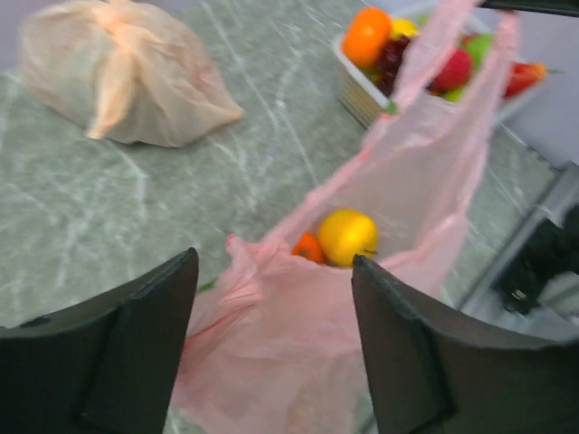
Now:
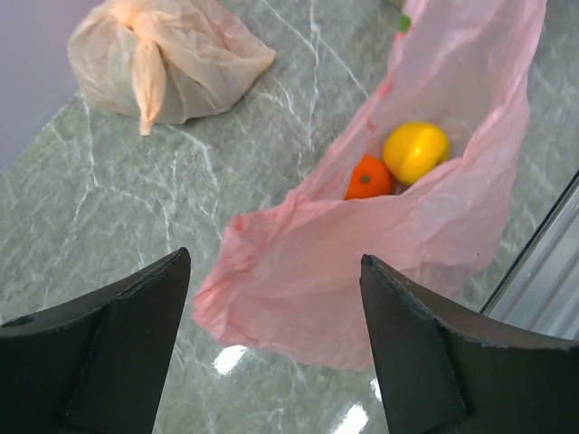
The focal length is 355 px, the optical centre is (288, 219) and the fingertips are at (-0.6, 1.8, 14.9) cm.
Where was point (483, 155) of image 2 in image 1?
[433, 253]
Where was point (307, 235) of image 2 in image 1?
[274, 289]
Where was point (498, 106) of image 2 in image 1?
[452, 213]
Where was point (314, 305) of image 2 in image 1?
[268, 374]
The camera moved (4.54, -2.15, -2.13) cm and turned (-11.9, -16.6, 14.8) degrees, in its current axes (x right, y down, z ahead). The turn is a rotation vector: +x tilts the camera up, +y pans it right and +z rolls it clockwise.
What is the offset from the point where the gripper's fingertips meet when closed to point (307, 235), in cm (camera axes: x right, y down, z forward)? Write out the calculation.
Same point in image 1: (274, 289)
Lens distortion: small
Without the rotation = (274, 289) rotated by (11.9, 16.6, -14.8) degrees = (387, 204)
Disparity in x = 387 - 307 = 80 px
Pixels from centre = 387 - 288 = 99 px
Depth = (focal length * move right - pixels from centre * move ahead) / disparity = (355 * 4.54 - 99 * (-2.13)) / 80 = (1611.7 - (-210.87)) / 80 = 1822.57 / 80 = 22.8 cm
Right of the camera = (x - centre x) * depth / focal length = (307 - 288) * 22.8 / 355 = 1.2 cm
Down from the camera = (y - centre y) * depth / focal length = (235 - 219) * 22.8 / 355 = 1.0 cm
From the fingertips = (right, down, depth) - fingertips = (1.2, 1.0, 22.8) - (-0.6, 1.8, 14.9) = (1.8, -0.8, 7.9) cm
If I closed now, would that point be between the fingertips? no
